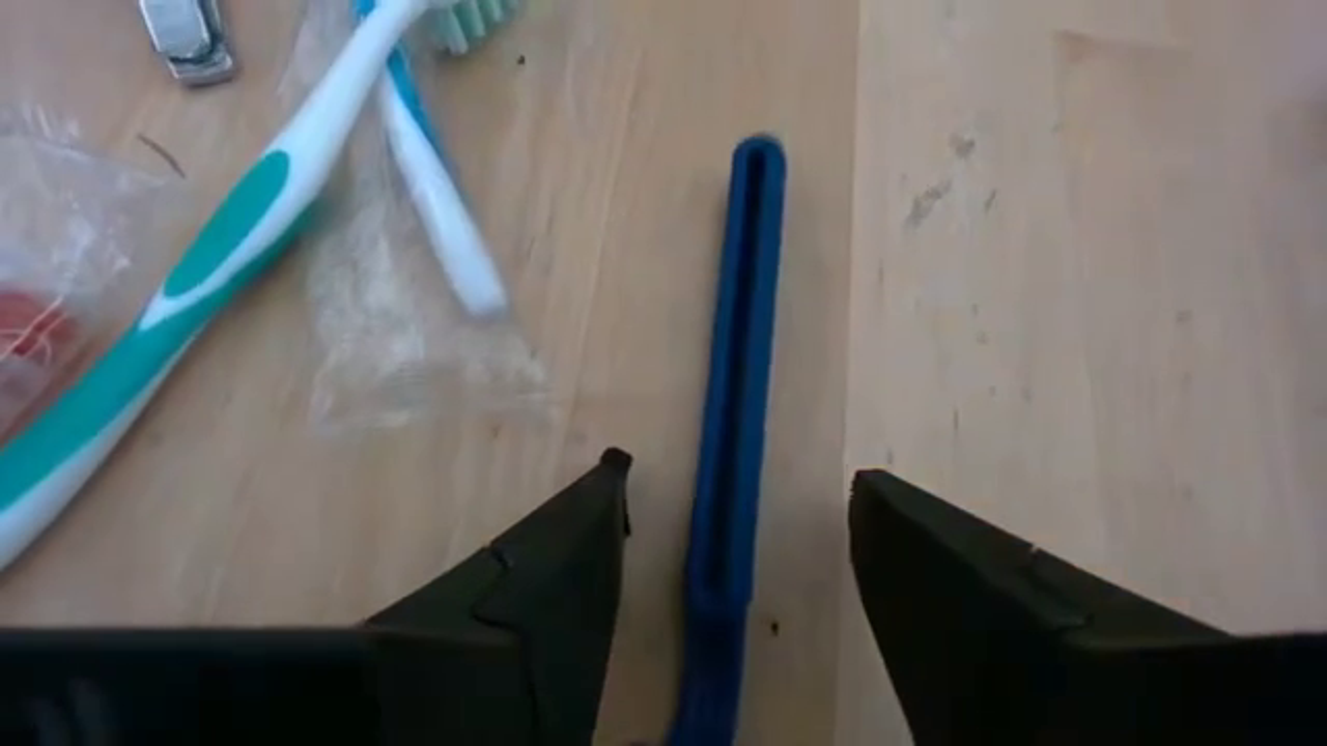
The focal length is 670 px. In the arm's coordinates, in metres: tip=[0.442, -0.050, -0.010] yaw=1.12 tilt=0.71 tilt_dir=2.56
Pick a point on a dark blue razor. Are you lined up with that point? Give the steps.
Dark blue razor: at (741, 355)
Spot straight below the gripper: (731, 490)
Gap right in the image ≈ -0.002 m
Gap up in the image ≈ 0.017 m
Image right, in the arm's axes = (cos(yaw), sin(yaw)) = (cos(1.12), sin(1.12)) = (0.436, 0.900)
Image up, in the arm's axes = (-sin(yaw), cos(yaw)) = (-0.900, 0.436)
Move = gap right × image right + gap up × image up = -0.002 × (0.436, 0.900) + 0.017 × (-0.900, 0.436) = (-0.016, 0.006) m
Goal = tip + move = (0.442, -0.050) + (-0.016, 0.006) = (0.426, -0.044) m
Length of the move = √((-0.016)² + 0.006²) = 0.017 m
Lined up (within 0.02 m)? 0.017 < 0.02, so yes
